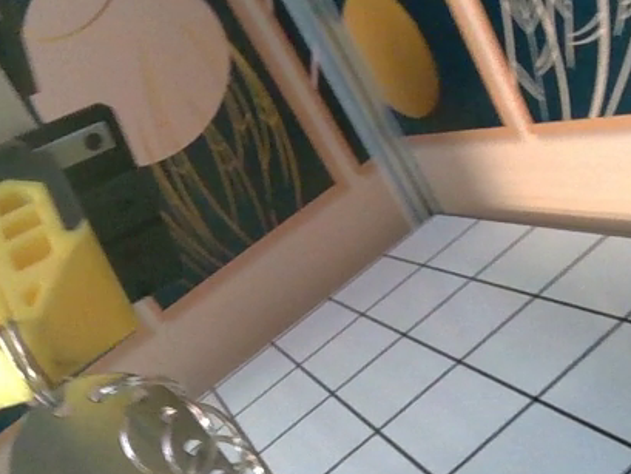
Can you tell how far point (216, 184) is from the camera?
Depth: 833 mm.

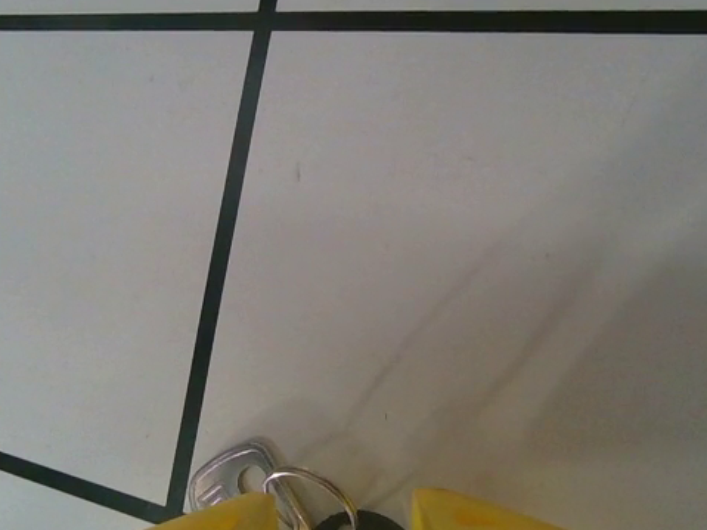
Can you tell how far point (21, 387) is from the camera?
Depth: 124 mm.

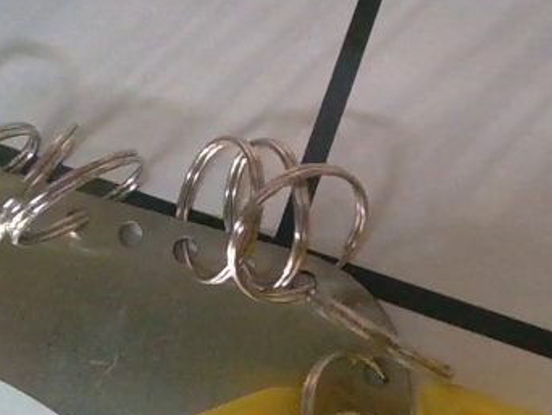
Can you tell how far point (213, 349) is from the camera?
Depth: 103 mm.

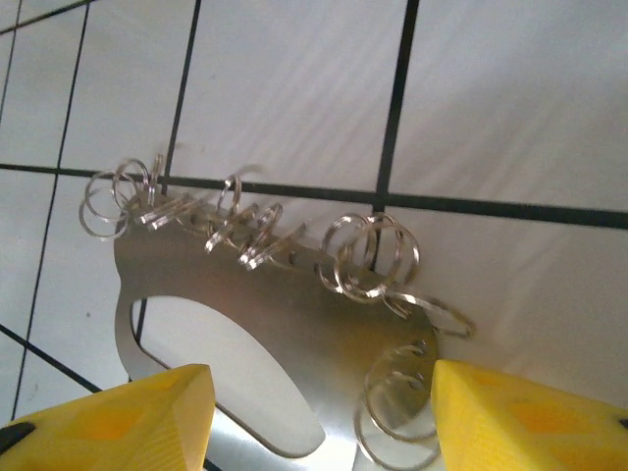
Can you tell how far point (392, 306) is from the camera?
Depth: 106 mm.

